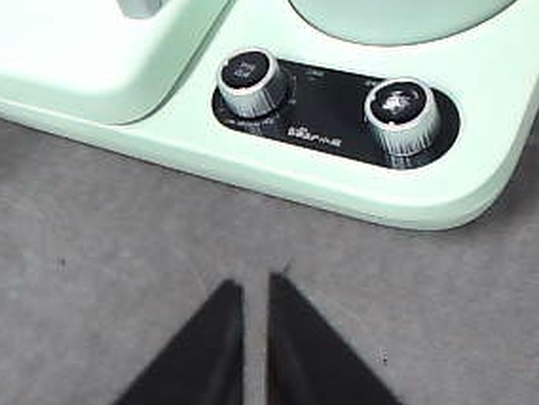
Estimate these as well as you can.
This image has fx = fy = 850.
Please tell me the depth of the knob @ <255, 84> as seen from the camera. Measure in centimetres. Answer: 43.6cm.
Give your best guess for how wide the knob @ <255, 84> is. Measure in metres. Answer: 0.032m.
